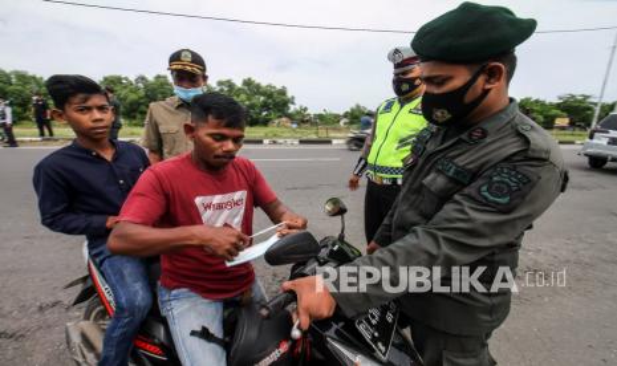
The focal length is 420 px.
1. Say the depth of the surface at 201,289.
1.125 m
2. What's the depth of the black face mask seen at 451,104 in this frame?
0.907 m
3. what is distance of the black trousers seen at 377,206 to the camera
1.861 m
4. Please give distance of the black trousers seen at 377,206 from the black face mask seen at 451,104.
0.991 m
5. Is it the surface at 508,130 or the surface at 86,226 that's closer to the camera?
The surface at 508,130
